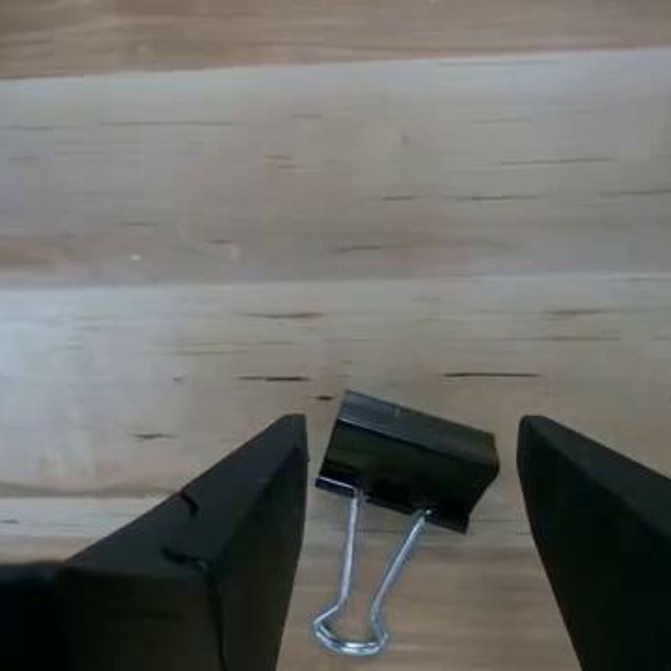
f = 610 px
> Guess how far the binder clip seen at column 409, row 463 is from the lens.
12.2cm
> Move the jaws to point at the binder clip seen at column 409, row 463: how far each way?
left by 0.1cm and down by 1.1cm
